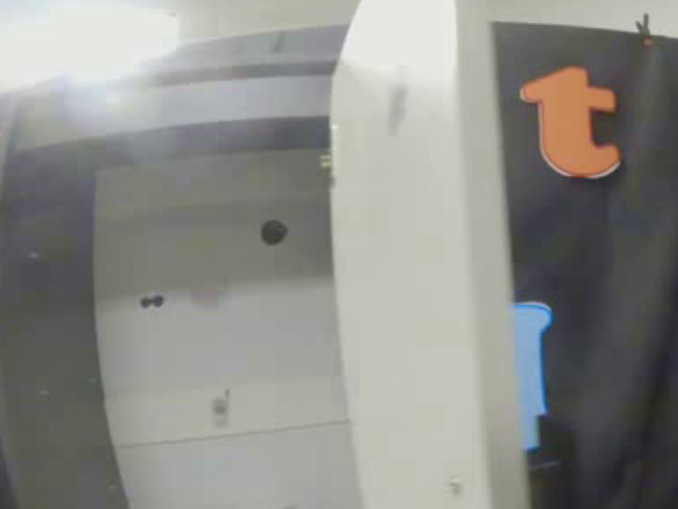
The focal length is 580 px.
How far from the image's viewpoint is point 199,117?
0.47 m

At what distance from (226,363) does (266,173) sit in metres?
0.31

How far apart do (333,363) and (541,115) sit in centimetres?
51.1

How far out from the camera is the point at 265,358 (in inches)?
31.17

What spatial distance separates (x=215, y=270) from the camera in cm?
80.7

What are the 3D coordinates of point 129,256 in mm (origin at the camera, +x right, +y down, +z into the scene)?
(-304, -13, 797)

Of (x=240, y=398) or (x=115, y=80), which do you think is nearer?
(x=115, y=80)

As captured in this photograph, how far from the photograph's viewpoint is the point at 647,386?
72.5 cm

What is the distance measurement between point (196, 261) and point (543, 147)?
1.721 feet

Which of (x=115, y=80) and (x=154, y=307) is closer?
(x=115, y=80)

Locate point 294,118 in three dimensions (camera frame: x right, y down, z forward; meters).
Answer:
(-0.044, -0.131, 0.482)

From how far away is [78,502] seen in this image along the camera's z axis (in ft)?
1.92

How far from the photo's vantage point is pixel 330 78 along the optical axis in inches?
19.14

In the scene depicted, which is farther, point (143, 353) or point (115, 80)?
point (143, 353)

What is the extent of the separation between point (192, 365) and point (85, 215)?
290mm

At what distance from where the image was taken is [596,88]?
813 millimetres

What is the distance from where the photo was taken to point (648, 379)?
0.72 metres

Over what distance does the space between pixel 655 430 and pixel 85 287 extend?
2.875 feet

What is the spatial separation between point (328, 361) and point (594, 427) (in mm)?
404

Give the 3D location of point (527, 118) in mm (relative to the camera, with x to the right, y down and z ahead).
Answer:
(263, -243, 822)

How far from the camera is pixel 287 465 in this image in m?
0.77
